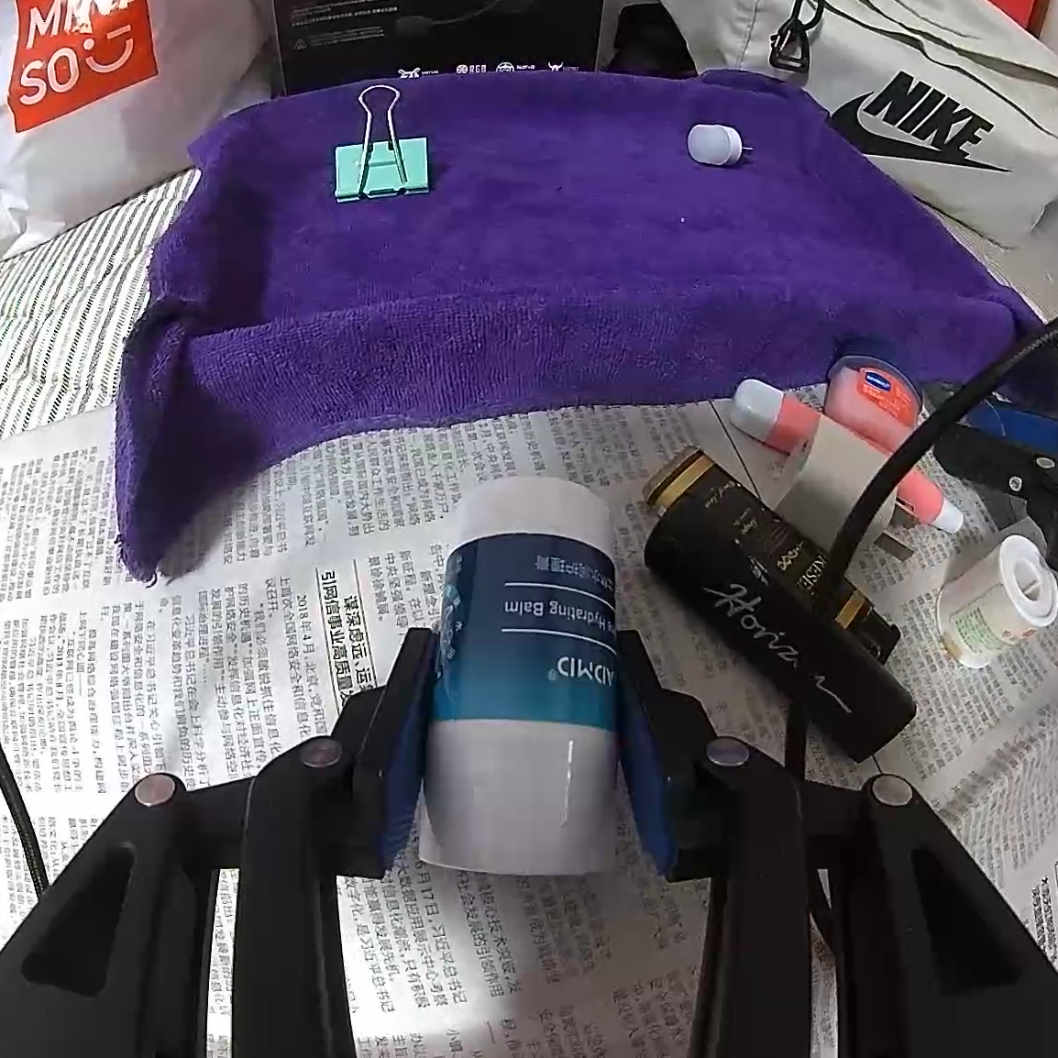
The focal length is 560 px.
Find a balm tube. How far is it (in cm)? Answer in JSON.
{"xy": [523, 724], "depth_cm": 8.5}
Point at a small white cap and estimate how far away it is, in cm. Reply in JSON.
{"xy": [716, 145], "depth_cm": 23.8}
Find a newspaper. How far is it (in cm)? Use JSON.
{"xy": [283, 604], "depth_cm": 12.9}
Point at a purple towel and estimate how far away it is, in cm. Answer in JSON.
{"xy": [568, 261], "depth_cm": 19.3}
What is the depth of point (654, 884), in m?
0.10
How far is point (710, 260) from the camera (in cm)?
20.0
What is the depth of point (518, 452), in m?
0.15
